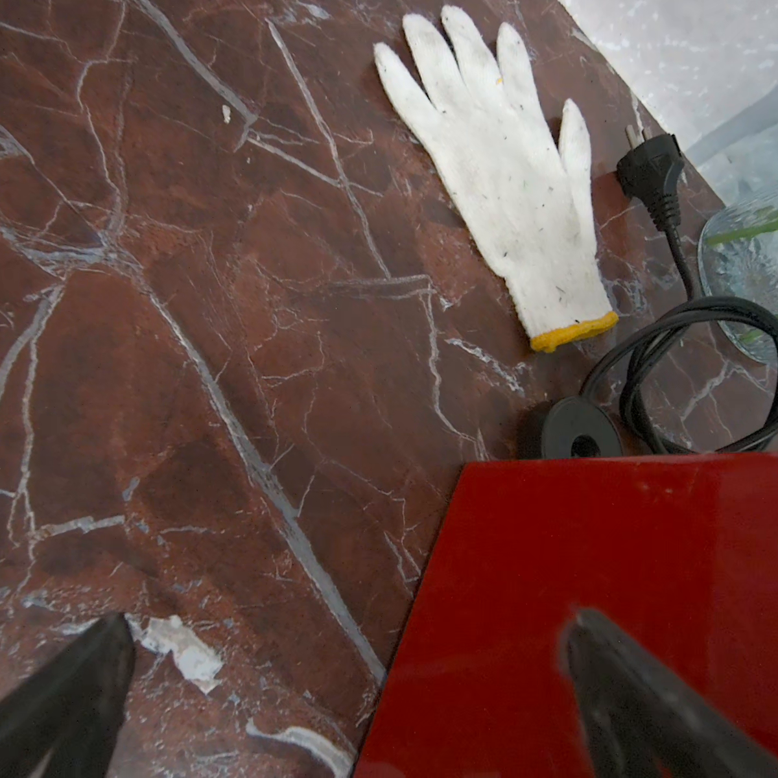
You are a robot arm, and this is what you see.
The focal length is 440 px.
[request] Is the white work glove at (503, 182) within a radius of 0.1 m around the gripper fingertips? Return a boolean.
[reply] False
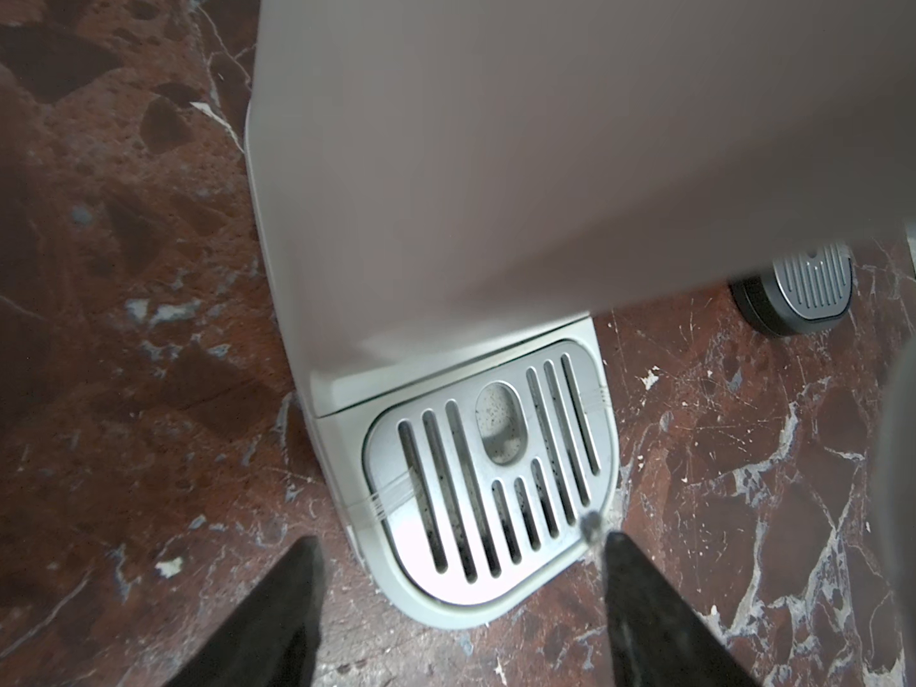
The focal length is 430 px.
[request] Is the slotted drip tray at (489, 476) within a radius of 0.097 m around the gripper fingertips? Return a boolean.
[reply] True
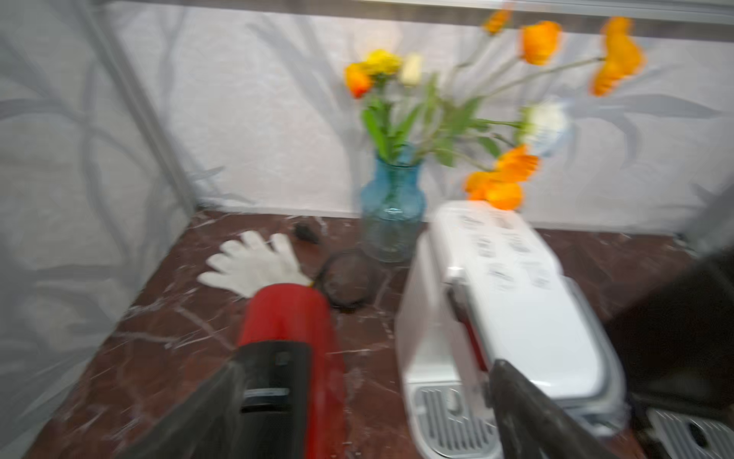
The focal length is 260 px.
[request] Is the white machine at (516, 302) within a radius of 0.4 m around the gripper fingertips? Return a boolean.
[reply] True
